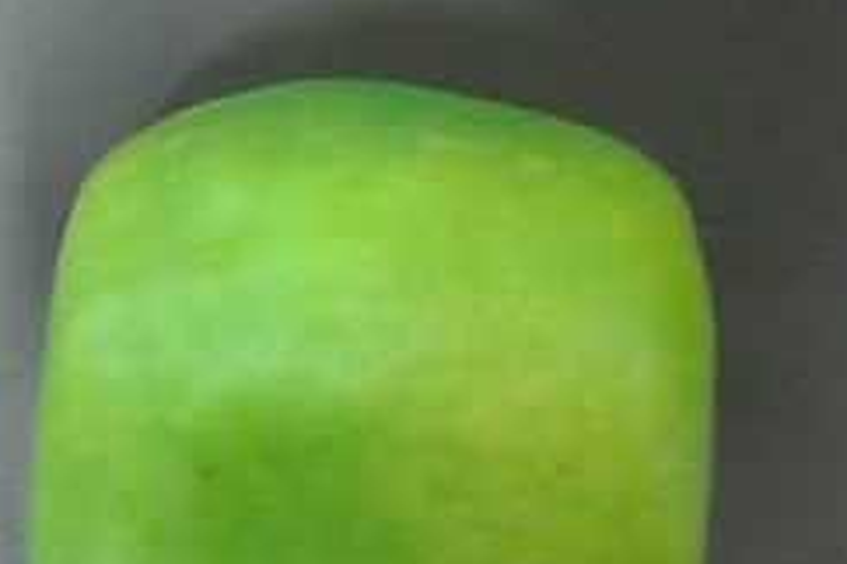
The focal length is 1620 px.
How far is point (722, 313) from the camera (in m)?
0.215
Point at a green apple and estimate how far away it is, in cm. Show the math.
Position in the image: (372, 439)
Opposite edges: (40, 427), (710, 485)
Span in the image = √((710 - 40)² + (485 - 427)²) = 673 px
Physical span ≈ 6.5 cm
Depth = focal length × physical span / span in the image = 1620 × 6.5 / 673 = 15.6 cm
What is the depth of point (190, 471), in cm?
14.7
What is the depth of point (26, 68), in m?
0.209
